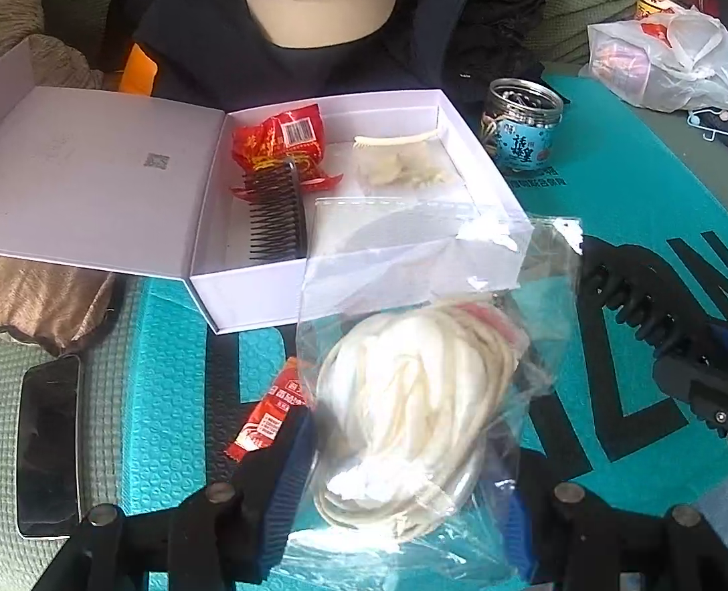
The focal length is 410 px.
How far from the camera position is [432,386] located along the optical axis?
96 mm

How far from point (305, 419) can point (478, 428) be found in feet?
0.151

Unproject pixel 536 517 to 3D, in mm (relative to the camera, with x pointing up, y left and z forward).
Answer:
(-46, -35, 71)

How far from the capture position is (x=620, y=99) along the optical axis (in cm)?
61.4

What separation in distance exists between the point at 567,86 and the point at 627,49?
0.155 metres

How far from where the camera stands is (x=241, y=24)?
0.356 metres

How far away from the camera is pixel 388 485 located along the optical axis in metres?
0.097

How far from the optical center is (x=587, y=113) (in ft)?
1.733

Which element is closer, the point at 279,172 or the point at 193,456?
the point at 193,456

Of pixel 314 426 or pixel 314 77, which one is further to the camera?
pixel 314 77

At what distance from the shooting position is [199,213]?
30.3cm

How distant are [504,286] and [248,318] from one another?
0.760 ft

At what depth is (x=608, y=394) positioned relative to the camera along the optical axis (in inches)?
10.52

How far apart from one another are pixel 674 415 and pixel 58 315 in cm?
54.0

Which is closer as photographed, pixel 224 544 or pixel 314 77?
pixel 224 544

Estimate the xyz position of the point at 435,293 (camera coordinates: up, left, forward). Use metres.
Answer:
(0.001, -0.019, 0.109)

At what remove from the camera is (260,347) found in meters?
0.302
